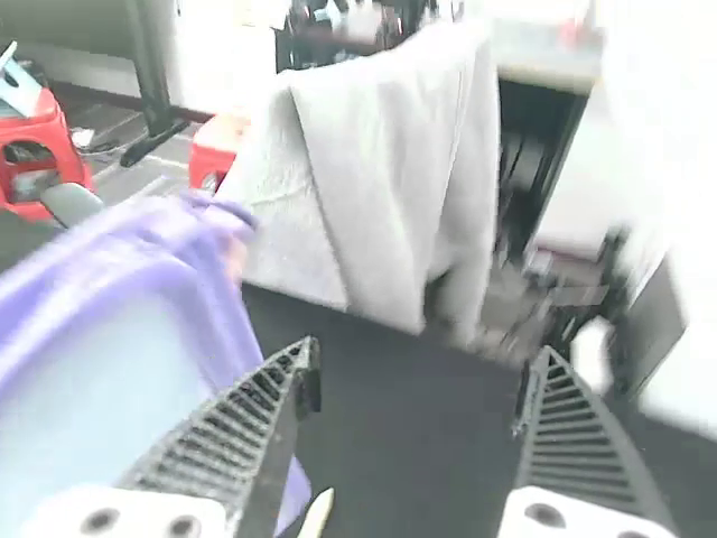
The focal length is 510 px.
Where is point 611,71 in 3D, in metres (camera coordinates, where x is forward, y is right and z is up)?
(1.634, 0.830, 0.615)

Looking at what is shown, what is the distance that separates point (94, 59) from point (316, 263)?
240.0 cm

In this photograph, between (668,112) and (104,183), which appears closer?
(668,112)

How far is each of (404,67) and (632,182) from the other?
47.68 inches

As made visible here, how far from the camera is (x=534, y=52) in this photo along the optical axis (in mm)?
1479

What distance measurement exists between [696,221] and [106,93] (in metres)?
2.526

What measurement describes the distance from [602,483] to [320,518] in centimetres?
36.3

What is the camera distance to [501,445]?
0.460 metres

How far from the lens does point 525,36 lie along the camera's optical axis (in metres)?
1.576

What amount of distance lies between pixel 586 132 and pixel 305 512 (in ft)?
5.359

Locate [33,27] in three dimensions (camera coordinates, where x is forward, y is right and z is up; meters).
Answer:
(2.151, -1.353, 1.001)

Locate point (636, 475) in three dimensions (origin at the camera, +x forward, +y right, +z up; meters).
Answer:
(0.081, 0.046, -0.034)

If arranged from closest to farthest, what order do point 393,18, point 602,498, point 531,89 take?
1. point 602,498
2. point 393,18
3. point 531,89

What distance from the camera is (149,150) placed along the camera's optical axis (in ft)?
7.293

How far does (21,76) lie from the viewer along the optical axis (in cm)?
145.7

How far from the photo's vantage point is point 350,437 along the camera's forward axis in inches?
17.95

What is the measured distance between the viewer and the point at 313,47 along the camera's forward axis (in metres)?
1.413

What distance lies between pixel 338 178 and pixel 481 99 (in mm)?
264

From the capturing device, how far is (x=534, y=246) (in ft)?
5.893

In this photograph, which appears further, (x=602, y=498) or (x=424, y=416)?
(x=424, y=416)

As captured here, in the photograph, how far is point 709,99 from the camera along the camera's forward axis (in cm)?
111.7

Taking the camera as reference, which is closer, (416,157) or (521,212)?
(416,157)

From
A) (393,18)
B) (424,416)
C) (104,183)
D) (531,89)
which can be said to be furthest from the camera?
(104,183)
